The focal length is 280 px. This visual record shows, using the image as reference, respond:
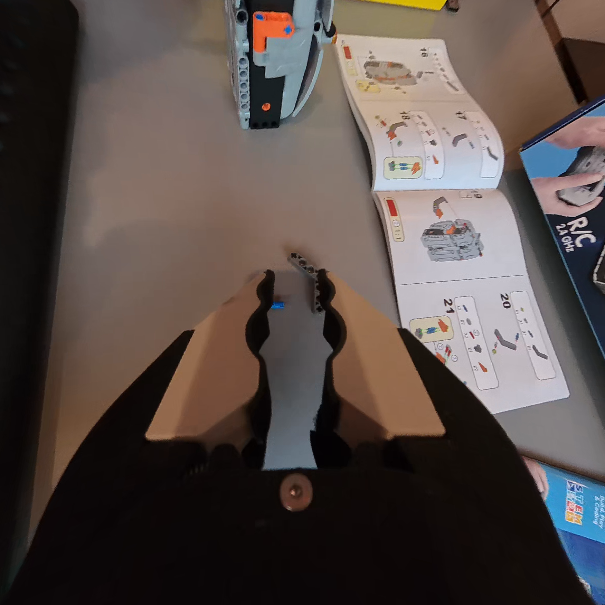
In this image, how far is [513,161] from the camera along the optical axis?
27.3 centimetres

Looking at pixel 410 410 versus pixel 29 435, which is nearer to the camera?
pixel 410 410

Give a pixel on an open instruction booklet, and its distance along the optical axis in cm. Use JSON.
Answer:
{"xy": [454, 253], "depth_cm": 22.6}

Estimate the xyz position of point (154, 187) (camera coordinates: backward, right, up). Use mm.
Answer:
(-203, -108, 85)

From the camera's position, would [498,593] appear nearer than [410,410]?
Yes

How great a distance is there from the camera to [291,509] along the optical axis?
0.051m

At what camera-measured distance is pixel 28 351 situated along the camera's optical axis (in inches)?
6.15

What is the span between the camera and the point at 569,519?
19.0 cm

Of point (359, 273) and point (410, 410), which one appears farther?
point (359, 273)

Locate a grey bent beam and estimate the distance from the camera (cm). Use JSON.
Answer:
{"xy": [301, 262], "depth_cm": 20.6}

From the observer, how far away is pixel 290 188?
0.729ft

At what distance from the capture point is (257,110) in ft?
0.700

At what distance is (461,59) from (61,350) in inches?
17.71

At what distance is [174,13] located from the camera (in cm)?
24.5

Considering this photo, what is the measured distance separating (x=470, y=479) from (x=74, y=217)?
0.813ft

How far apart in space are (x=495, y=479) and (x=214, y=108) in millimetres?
284

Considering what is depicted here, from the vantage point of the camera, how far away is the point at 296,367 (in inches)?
7.44

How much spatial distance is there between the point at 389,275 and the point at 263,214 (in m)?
0.109

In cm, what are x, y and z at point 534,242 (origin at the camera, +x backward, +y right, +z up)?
(-25.1, 20.9, 5.4)

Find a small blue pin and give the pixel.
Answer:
(277, 305)

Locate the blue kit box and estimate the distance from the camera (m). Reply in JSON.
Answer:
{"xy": [597, 217], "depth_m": 0.206}
